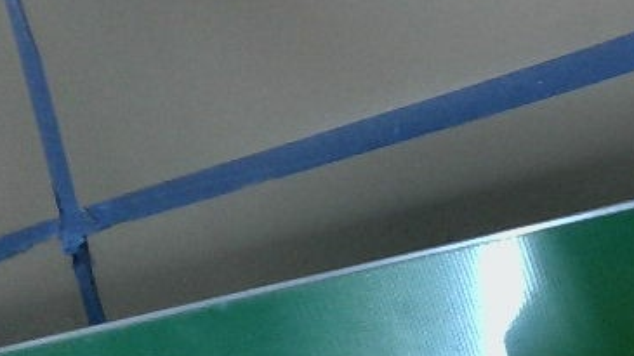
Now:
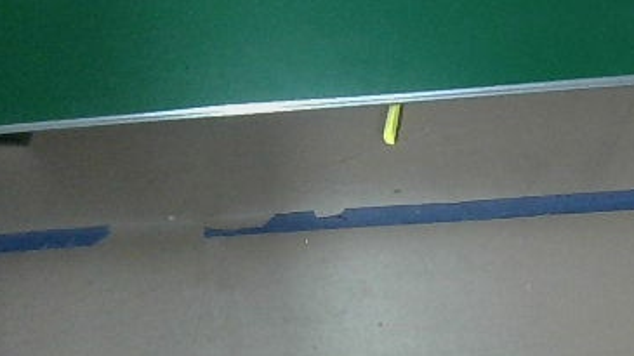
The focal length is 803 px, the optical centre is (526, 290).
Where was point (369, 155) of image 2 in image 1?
out of view
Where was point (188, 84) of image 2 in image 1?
out of view
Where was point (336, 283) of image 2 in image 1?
out of view
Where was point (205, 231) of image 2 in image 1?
out of view
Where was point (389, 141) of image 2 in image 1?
out of view
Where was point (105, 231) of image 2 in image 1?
out of view
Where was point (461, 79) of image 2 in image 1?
out of view
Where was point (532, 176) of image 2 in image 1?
out of view
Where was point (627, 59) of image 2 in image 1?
out of view
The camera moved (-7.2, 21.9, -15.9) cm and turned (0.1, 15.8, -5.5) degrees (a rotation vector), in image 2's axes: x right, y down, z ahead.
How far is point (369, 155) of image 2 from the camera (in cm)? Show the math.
Same point in image 1: out of view, so can't triangulate
Depth ≈ 40.5 cm
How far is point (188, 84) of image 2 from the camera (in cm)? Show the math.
Same point in image 1: out of view, so can't triangulate
Depth ≈ 33.2 cm
